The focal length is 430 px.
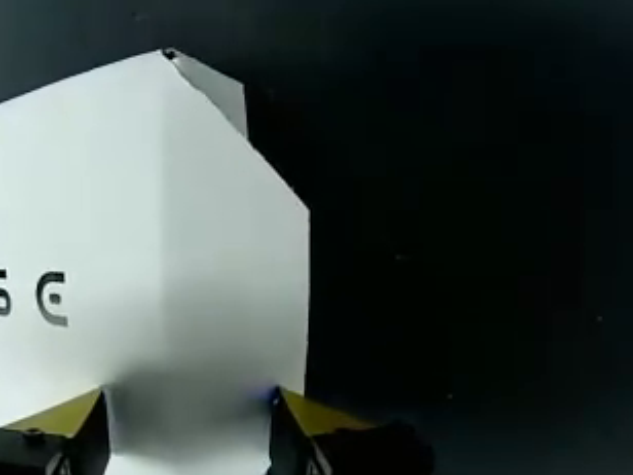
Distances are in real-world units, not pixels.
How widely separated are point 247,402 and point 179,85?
0.09m

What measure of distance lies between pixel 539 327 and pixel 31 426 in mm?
136

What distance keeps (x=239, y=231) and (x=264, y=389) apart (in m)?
0.04

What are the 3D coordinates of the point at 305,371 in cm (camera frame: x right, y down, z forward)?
(-0.2, 3.8, 12.2)

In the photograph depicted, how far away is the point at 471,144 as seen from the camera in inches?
4.51

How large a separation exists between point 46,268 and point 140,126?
0.166ft

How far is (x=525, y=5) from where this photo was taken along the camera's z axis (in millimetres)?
104

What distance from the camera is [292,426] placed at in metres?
0.10

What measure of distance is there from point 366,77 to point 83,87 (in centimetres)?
7.9

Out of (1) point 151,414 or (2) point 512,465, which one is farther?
(2) point 512,465

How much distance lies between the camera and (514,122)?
11.0 cm

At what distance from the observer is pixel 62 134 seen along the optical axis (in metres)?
0.10

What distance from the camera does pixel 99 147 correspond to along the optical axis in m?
0.10

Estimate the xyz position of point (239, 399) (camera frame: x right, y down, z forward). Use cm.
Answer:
(-1.9, 4.4, 11.0)

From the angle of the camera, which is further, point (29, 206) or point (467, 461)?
point (467, 461)

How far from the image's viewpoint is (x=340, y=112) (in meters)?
0.12

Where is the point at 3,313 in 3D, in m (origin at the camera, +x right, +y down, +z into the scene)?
(-0.099, 0.025, 0.111)

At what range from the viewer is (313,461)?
0.273 feet

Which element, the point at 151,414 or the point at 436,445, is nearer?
the point at 151,414

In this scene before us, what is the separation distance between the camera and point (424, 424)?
129 millimetres

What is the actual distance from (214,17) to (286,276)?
0.09m
